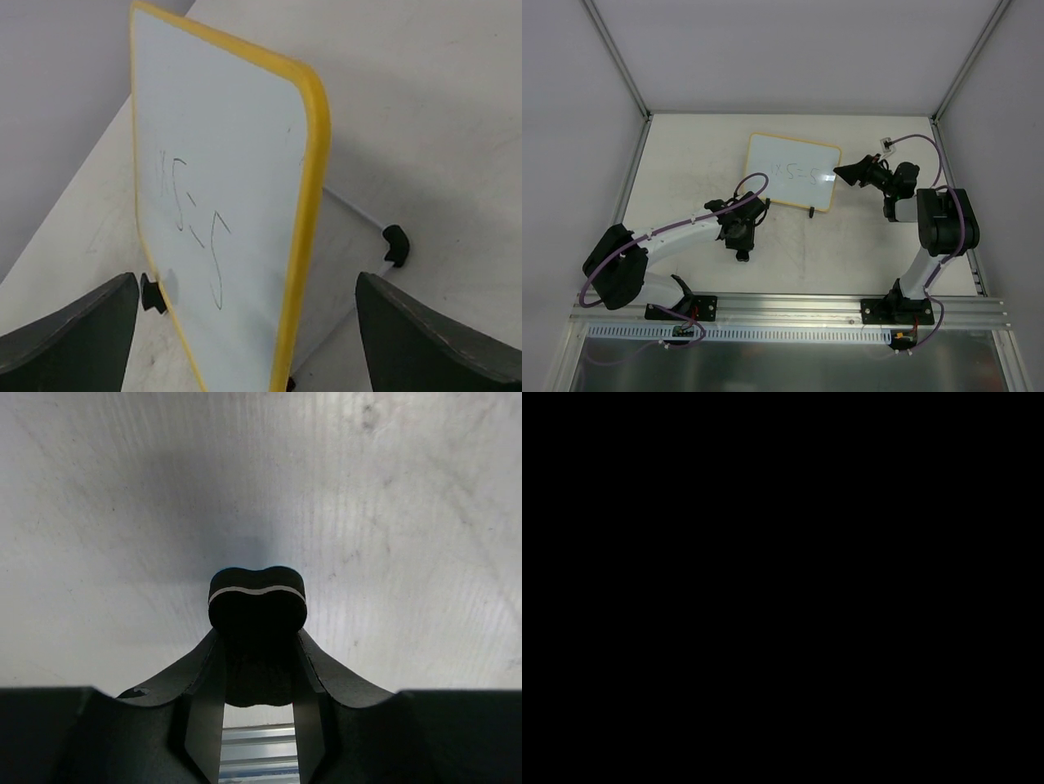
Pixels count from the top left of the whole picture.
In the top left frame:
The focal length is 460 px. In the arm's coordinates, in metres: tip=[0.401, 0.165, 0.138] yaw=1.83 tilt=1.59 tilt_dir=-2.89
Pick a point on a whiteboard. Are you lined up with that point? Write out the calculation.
Whiteboard: pixel (213, 156)
Spot straight below the gripper: (288, 314)
Gap right in the image ≈ -0.024 m
Gap up in the image ≈ 0.087 m
Image right, in the arm's axes = (cos(yaw), sin(yaw)) = (cos(1.83), sin(1.83)) = (-0.256, 0.967)
Image up, in the arm's axes = (-sin(yaw), cos(yaw)) = (-0.967, -0.256)
Move = gap right × image right + gap up × image up = -0.024 × (-0.256, 0.967) + 0.087 × (-0.967, -0.256) = (-0.078, -0.045) m
New position = tip + move = (0.401, 0.165) + (-0.078, -0.045) = (0.323, 0.120) m
Distance to move = √((-0.078)² + (-0.045)²) = 0.090 m
Lined up (within 0.02 m)? 0.090 ≥ 0.02, so no
